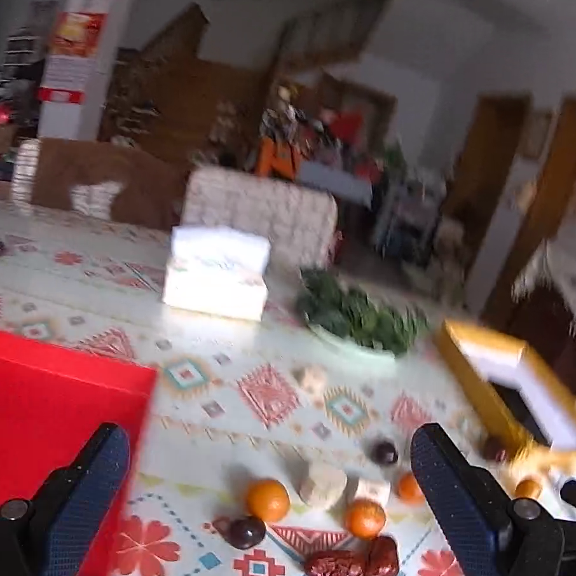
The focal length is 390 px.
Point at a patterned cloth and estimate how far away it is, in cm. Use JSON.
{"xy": [291, 215], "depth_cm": 102.9}
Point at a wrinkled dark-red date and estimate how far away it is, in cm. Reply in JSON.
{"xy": [376, 566], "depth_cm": 23.5}
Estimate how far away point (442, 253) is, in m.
3.49
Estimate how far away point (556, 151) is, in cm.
215.1
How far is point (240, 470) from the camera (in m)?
0.32
